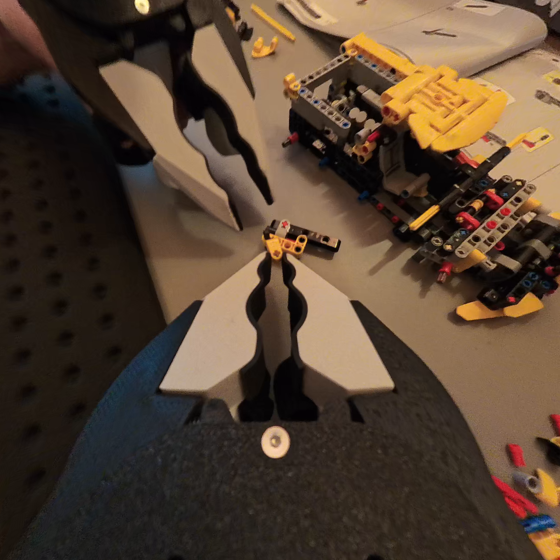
Prompt: How far is the surface at <398, 485> to the surface at <12, 427> in cm?
Response: roughly 18.8 cm

Prompt: What's nearer the camera in this picture, the surface at <241, 23> or the surface at <132, 340>?
Response: the surface at <132, 340>

Prompt: If you measured straight from the surface at <287, 457> to the surface at <160, 435> with a ruler, what would you get in cm?
Response: roughly 3.0 cm

Prompt: What is the distance between the camera and the surface at <398, 485> in cm?
Response: roughly 4.4 cm

Prompt: What distance separates the surface at <287, 457> from the camera in cm?
Response: roughly 4.7 cm

Prompt: In this picture, how far from the camera is the surface at <160, 435> in cm?
Response: roughly 5.4 cm

